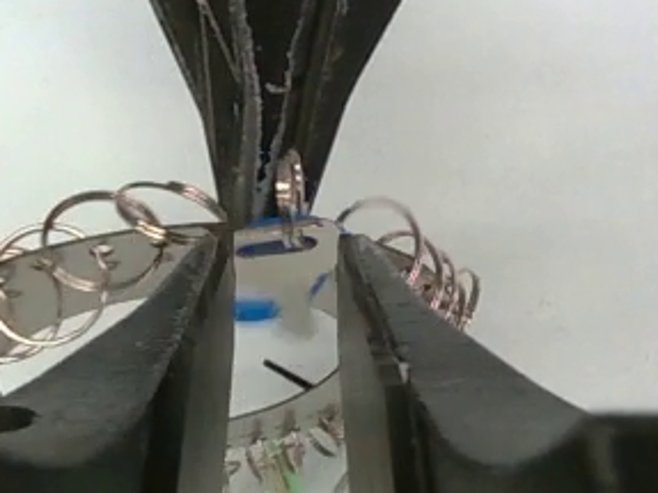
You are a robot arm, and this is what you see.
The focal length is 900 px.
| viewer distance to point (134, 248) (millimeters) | 181 |
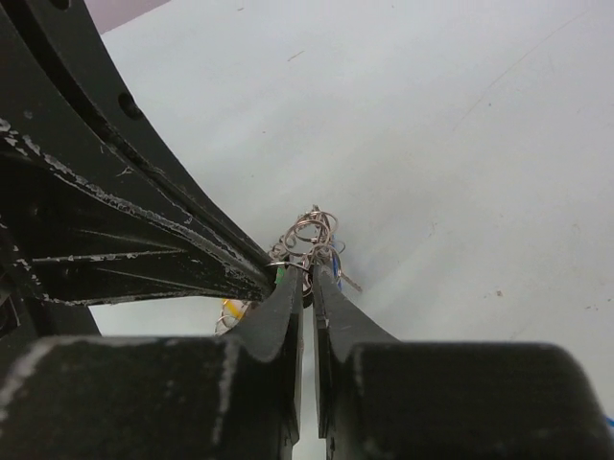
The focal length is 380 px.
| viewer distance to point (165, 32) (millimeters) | 503 |
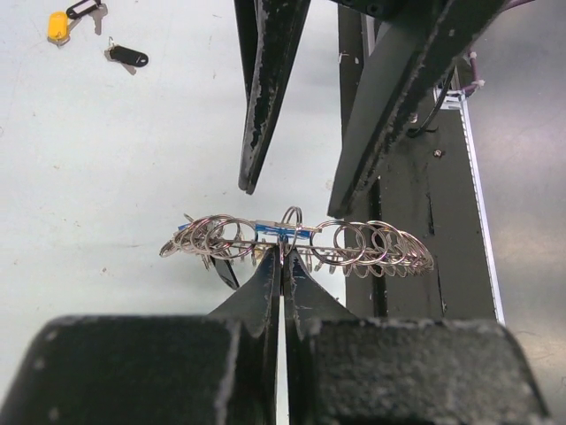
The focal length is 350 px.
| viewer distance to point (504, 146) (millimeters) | 439 |
